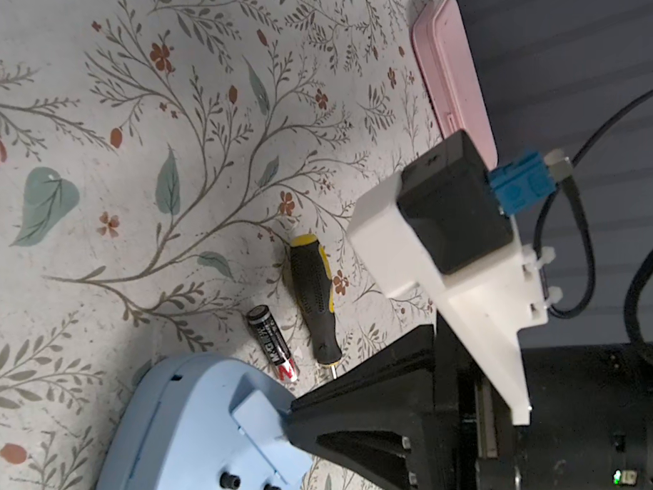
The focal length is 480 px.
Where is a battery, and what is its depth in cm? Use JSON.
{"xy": [261, 321], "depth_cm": 26.9}
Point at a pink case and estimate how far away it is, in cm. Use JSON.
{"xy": [437, 32], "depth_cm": 46.8}
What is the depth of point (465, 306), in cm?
15.6
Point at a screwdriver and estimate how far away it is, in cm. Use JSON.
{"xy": [309, 264], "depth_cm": 29.1}
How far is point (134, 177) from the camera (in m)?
0.22
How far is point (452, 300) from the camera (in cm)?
15.3
